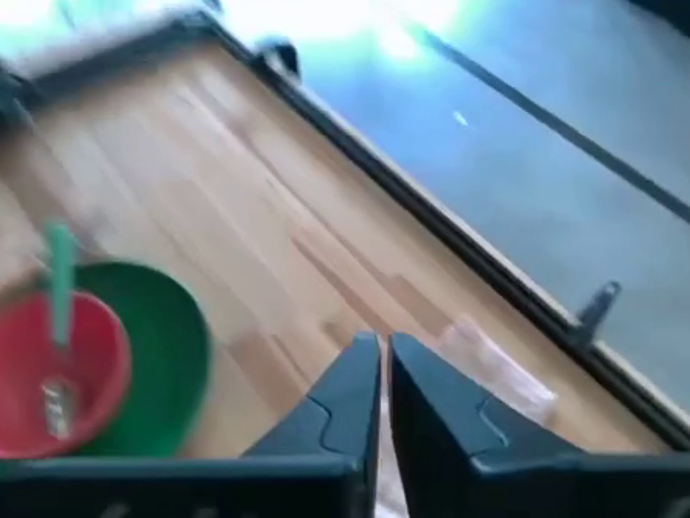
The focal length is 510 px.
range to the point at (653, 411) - 19.3 in
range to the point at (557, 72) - 88.8 in
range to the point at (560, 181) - 73.7 in
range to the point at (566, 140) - 78.8 in
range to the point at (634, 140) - 79.1 in
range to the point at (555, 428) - 19.2 in
